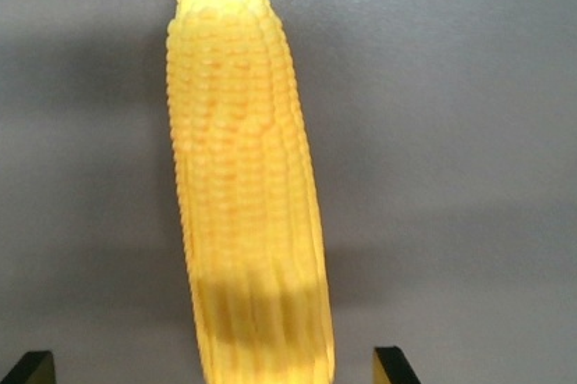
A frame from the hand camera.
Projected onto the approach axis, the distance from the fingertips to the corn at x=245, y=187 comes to 9 mm.
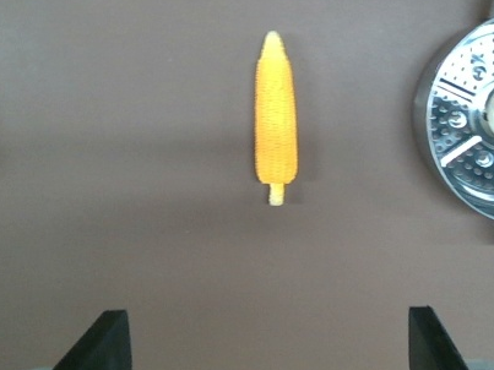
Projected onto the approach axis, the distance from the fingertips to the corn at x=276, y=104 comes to 390 mm.
